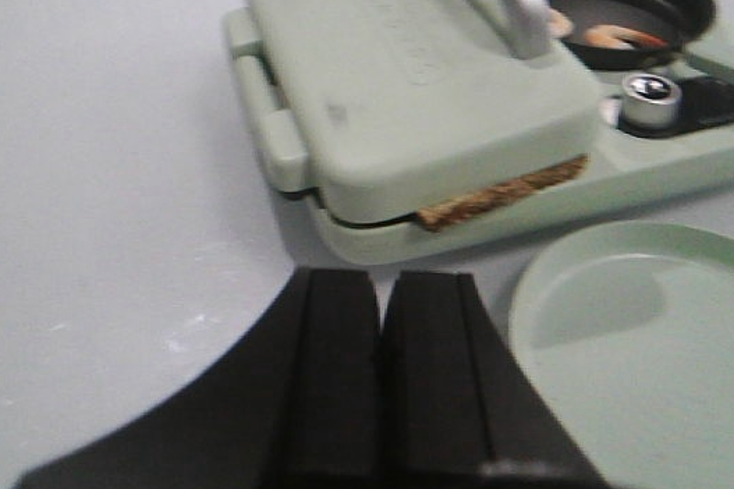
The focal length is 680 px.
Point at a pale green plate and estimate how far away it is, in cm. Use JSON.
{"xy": [673, 343], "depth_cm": 37.0}
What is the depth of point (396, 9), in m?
0.44
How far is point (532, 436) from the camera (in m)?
0.08
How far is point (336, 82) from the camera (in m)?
0.40
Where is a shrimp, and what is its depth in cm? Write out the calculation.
Pixel: (614, 36)
Opposite edges: (584, 34), (664, 41)
Size in pixels = √((664 - 584)² + (41 - 34)²) = 80 px
Real size ≈ 5.7 cm
Depth = focal length × real size / size in pixels = 680 × 5.7 / 80 = 48.5 cm
